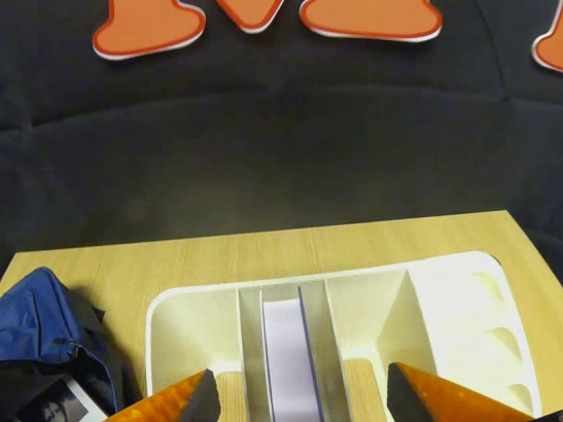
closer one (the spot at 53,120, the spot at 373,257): the spot at 53,120
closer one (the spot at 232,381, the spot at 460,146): the spot at 232,381
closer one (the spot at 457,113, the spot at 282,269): the spot at 457,113
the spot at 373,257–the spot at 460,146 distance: 9.6 inches
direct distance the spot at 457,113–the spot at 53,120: 20.4 inches
